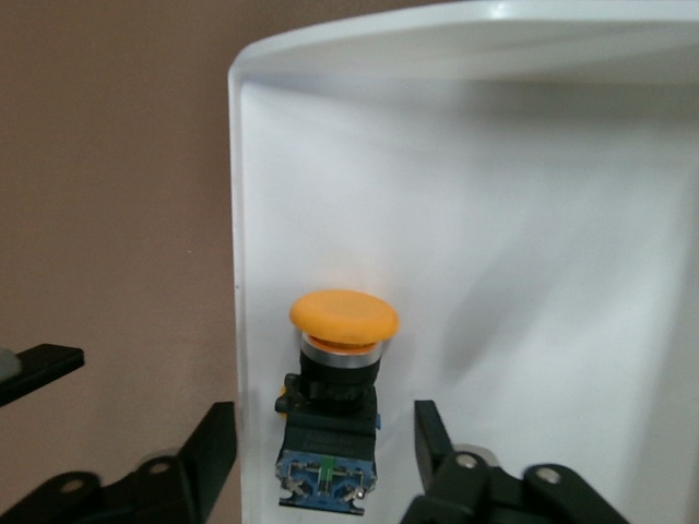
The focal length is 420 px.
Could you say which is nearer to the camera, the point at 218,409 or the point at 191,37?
the point at 218,409

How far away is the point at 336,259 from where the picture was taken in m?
0.170

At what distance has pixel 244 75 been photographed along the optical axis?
0.495 feet

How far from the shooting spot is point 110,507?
0.102 meters

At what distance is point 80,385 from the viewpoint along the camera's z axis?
0.416 metres

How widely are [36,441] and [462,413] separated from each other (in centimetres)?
46.2

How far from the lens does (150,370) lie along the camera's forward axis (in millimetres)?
412

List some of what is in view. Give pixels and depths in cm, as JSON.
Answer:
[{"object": "white tray", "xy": [525, 217], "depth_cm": 16.4}]

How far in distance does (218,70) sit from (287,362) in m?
0.280

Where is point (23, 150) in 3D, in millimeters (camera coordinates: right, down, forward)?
(-288, -100, 367)

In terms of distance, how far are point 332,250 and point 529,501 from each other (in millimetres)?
105

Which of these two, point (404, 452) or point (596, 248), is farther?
point (404, 452)

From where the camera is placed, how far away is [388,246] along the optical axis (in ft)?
0.553

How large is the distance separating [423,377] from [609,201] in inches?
4.04

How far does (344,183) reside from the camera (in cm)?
16.3

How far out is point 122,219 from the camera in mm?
380

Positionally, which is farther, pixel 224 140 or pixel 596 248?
pixel 224 140

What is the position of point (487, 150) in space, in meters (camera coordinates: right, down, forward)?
(0.051, -0.043, 0.159)
